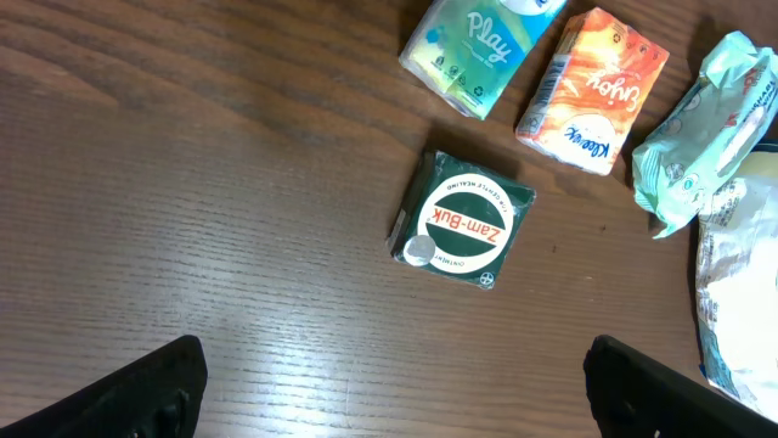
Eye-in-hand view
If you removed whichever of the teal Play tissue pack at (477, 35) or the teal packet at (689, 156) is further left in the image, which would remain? The teal packet
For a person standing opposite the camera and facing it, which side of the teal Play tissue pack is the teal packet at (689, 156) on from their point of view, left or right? Left
